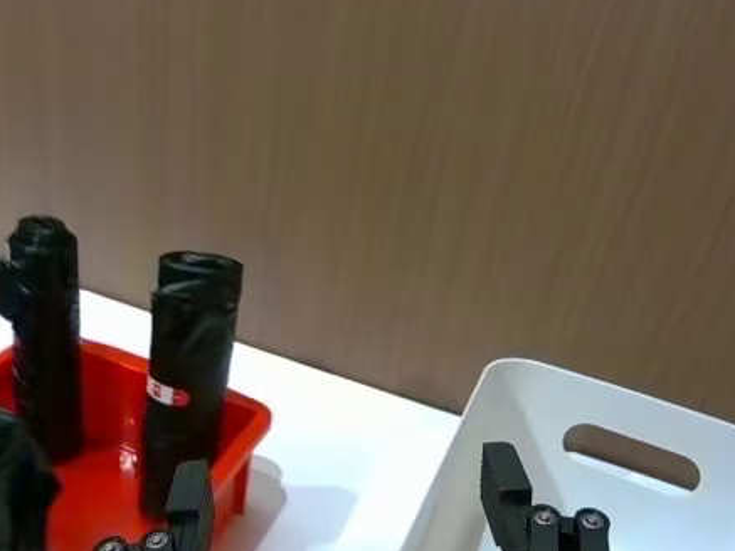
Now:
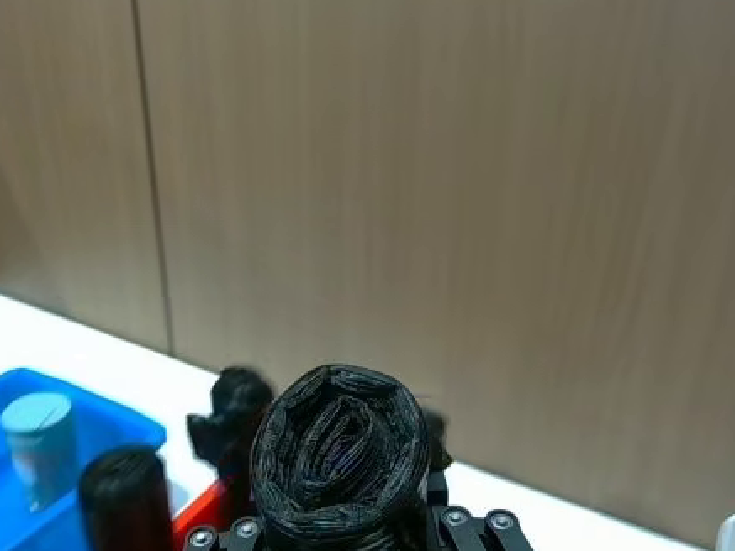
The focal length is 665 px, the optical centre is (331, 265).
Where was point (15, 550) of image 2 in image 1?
out of view
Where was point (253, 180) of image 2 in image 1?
[78, 62]
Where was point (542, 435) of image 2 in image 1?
[350, 323]
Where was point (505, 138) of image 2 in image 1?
[325, 27]
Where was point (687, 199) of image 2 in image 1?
[479, 91]
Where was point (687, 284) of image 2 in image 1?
[476, 173]
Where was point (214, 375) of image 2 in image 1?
hidden
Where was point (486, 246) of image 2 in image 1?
[305, 134]
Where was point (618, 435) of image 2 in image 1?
[415, 319]
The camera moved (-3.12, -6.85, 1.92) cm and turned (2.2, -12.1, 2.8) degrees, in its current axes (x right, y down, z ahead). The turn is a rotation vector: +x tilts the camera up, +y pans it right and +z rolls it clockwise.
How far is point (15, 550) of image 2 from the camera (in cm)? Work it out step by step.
In image 1: out of view, so can't triangulate
Depth ≈ 38.9 cm
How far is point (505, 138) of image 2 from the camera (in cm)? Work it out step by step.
In image 1: (325, 27)
Lens distortion: small
Corrected for the turn = (325, 27) rotated by (-2.2, 12.1, -2.8) degrees = (455, 48)
Shift in y = 48 - 138 = -90 px
Pixels from centre = 48 - 265 = -217 px
Depth = (focal length · move down - pixels from centre · move ahead) / shift = (665 · (-6.85) - (-217) · 1.92) / (-90) = (-4555.25 - (-416.64)) / (-90) = -4138.61 / (-90) = 46.0 cm
